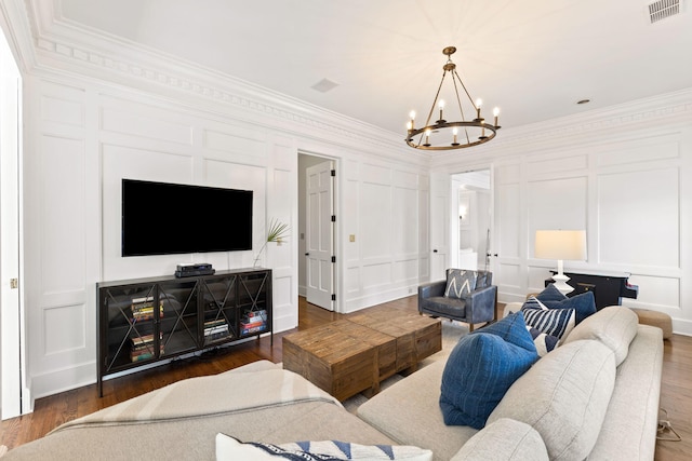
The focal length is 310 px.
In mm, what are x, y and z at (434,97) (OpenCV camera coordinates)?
(1046, -1579, 3732)

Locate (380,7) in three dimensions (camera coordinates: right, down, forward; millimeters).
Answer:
(241, -1584, 2225)

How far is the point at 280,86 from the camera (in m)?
3.47

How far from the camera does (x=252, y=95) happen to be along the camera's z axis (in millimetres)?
3492

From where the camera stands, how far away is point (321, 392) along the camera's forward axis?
4.69 ft

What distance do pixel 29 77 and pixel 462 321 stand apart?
4501 millimetres

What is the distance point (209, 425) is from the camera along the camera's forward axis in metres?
1.13

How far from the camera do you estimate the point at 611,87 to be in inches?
139

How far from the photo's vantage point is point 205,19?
237 cm

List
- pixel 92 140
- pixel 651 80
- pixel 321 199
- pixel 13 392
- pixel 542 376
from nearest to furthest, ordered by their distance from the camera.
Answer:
pixel 542 376 < pixel 13 392 < pixel 92 140 < pixel 651 80 < pixel 321 199

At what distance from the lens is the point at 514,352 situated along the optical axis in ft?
4.19

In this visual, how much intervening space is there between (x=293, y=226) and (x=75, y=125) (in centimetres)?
225

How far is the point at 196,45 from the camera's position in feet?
8.86

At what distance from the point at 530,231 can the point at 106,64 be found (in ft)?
18.2

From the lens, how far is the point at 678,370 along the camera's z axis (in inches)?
111

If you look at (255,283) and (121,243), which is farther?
(255,283)

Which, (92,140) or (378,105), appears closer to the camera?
(92,140)

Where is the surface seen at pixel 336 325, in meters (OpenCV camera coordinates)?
(-0.08, 0.84, 2.79)

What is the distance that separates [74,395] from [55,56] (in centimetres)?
266

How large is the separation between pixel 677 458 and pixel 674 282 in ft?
9.85

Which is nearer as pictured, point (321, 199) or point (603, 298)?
point (603, 298)

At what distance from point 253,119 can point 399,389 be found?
3169mm

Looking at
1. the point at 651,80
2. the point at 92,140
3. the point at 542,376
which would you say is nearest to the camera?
the point at 542,376
